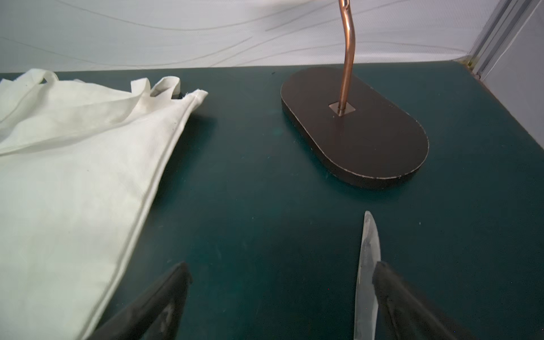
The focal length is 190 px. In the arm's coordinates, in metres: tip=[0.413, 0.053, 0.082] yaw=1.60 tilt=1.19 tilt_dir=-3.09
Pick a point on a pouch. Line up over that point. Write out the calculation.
Pouch: at (74, 176)
Spot straight below the gripper: (281, 302)
Error right in the picture ≈ -0.211 m
Error up in the picture ≈ 0.097 m
Picture right, in the arm's axes = (cos(yaw), sin(yaw)) = (cos(1.60), sin(1.60)) = (-0.029, 1.000)
Picture up, in the arm's axes = (-sin(yaw), cos(yaw)) = (-1.000, -0.029)
Move = error right * picture right + error up * picture up = -0.211 * (-0.029, 1.000) + 0.097 * (-1.000, -0.029) = (-0.091, -0.214) m
Target = tip + move = (0.413, 0.053) + (-0.091, -0.214) = (0.322, -0.161) m
Length of the move = sqrt((-0.091)^2 + (-0.214)^2) = 0.233 m
Lined up before moving (within 0.02 m)? 0.233 >= 0.02, so no
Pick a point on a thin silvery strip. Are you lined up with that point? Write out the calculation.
Thin silvery strip: at (366, 265)
Spot straight below the gripper: (281, 302)
Error right in the picture ≈ 0.072 m
Error up in the picture ≈ 0.025 m
Picture right, in the arm's axes = (cos(yaw), sin(yaw)) = (cos(1.60), sin(1.60)) = (-0.029, 1.000)
Picture up, in the arm's axes = (-sin(yaw), cos(yaw)) = (-1.000, -0.029)
Move = error right * picture right + error up * picture up = 0.072 * (-0.029, 1.000) + 0.025 * (-1.000, -0.029) = (-0.027, 0.071) m
Target = tip + move = (0.413, 0.053) + (-0.027, 0.071) = (0.386, 0.124) m
Length of the move = sqrt((-0.027)^2 + 0.071^2) = 0.076 m
Lined up (within 0.02 m)? 0.076 >= 0.02, so no
